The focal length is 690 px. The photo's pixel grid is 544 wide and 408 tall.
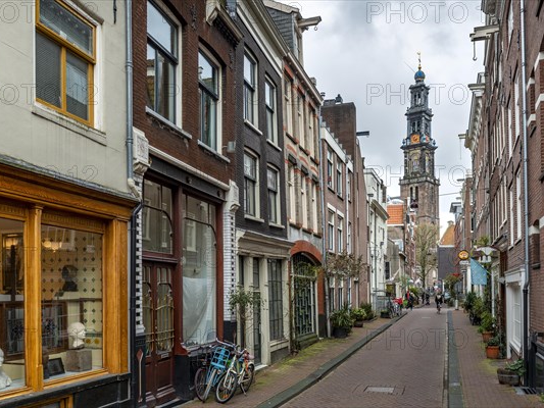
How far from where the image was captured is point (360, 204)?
39.3 m

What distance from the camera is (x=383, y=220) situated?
52.9 m

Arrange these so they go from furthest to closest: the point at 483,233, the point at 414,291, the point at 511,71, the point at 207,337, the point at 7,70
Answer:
the point at 414,291 → the point at 483,233 → the point at 511,71 → the point at 207,337 → the point at 7,70

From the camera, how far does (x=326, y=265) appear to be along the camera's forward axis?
2630 cm

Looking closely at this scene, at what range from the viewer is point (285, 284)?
20367 millimetres

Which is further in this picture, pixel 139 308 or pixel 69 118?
pixel 139 308

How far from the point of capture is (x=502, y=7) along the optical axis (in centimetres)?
1931

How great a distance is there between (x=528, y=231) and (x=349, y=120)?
22.5 metres

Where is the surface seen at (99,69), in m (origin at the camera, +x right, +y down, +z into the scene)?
(-2.43, -1.89, 9.64)

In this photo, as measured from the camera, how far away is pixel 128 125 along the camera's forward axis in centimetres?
1030

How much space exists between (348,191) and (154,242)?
23.5 meters

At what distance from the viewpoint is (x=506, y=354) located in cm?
1950

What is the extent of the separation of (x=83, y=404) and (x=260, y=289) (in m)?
9.50

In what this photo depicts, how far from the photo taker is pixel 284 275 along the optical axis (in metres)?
20.3

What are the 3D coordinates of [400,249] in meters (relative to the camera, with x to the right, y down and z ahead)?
(13.57, 4.79, 72.76)

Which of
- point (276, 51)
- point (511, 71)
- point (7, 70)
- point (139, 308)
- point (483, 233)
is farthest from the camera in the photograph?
point (483, 233)

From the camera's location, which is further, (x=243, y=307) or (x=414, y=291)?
(x=414, y=291)

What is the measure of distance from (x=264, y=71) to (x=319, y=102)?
7951mm

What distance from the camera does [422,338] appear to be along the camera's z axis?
28.3m

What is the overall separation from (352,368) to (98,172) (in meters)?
10.9

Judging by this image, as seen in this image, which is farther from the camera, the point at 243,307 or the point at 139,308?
the point at 243,307

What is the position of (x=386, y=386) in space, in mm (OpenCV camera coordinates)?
(2469, 3937, 14896)

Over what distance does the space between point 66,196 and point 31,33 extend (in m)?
2.01
